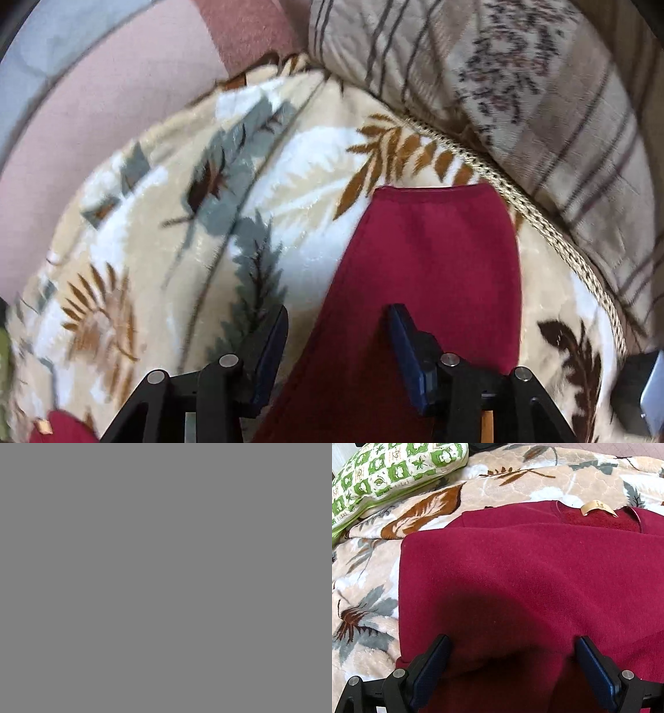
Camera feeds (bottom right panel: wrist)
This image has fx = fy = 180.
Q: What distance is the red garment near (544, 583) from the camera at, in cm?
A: Estimated at 11.7 centimetres.
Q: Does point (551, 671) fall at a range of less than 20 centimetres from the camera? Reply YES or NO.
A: YES
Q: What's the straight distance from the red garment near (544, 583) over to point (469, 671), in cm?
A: approx 7.8 centimetres
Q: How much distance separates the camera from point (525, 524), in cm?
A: Roughly 15.9 centimetres from the viewpoint.
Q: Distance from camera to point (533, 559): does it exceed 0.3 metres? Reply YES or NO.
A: NO
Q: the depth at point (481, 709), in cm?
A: It's roughly 9.0 centimetres from the lens.
